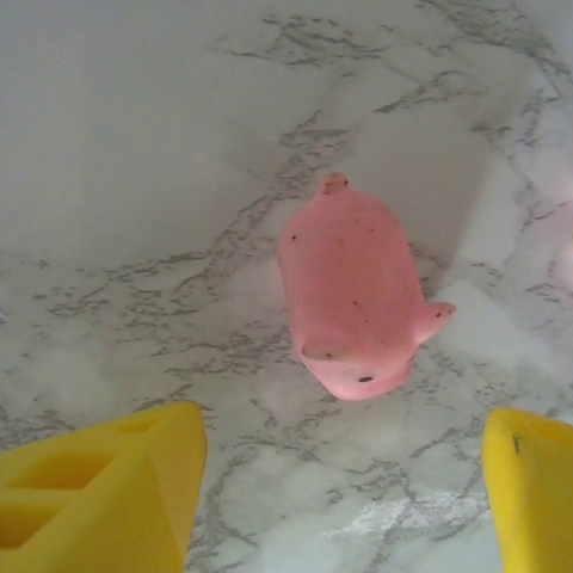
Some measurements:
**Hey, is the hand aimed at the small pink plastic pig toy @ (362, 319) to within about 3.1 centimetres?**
Yes.

